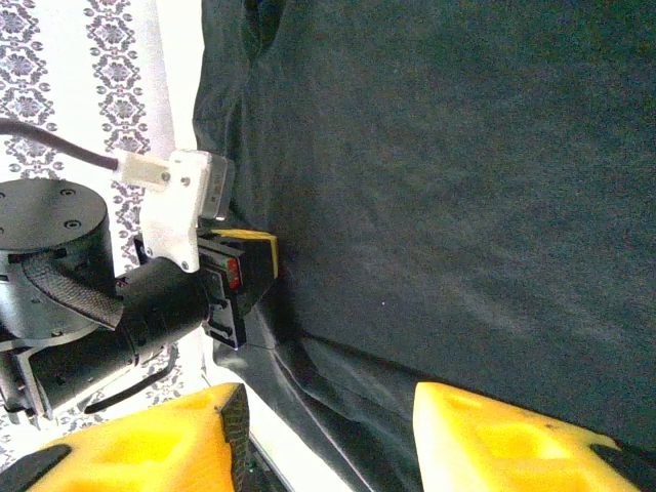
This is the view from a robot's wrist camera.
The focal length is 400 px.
distance from camera to the spot at pixel (331, 327)? Answer in a sentence. From the viewpoint of this photo, the spot at pixel (331, 327) is 0.292 m away.
Measure the straight-line distance from the spot at pixel (527, 31) to the spot at pixel (400, 168). Answer in a sentence. The distance from the spot at pixel (527, 31) to the spot at pixel (400, 168) is 0.083 m.
The spot at pixel (167, 109) is less than 1.1 m from camera, true? Return a boolean. true
Note to self: check how much farther the spot at pixel (24, 211) is from the camera than the spot at pixel (527, 31). Answer in a sentence. The distance from the camera to the spot at pixel (24, 211) exceeds that to the spot at pixel (527, 31) by 0.038 m.
